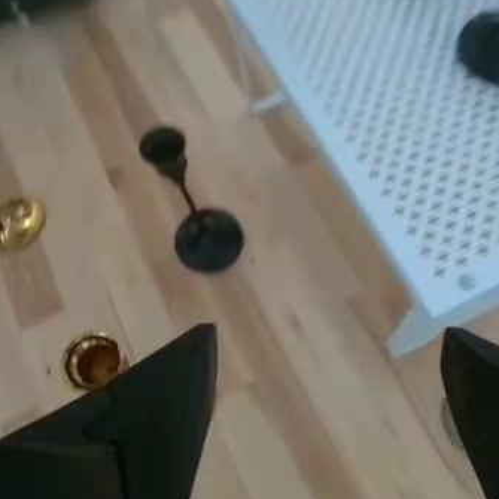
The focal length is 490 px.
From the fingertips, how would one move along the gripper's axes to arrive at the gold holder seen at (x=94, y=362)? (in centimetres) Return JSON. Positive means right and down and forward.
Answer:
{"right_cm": -18.7, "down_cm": 18.8, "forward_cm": 28.8}
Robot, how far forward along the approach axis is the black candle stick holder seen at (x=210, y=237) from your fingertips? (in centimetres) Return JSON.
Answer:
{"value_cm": 35.0}
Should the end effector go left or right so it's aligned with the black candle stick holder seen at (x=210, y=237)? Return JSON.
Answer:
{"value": "left"}
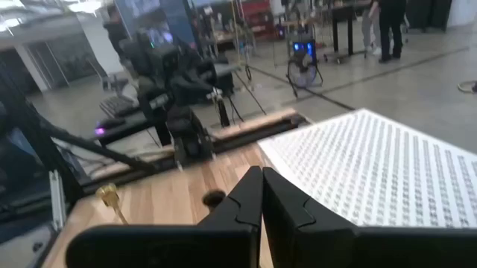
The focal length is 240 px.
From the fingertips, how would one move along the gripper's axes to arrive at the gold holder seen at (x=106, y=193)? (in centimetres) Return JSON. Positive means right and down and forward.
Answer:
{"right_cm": -23.5, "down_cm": 18.1, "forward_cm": 25.1}
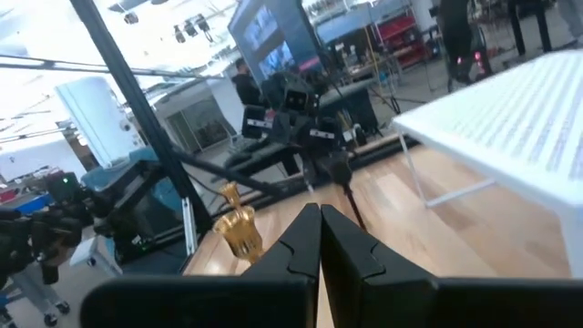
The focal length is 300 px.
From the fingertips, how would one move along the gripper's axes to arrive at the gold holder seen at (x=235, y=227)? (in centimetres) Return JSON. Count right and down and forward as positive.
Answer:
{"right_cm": -5.1, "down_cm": 5.9, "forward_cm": 8.4}
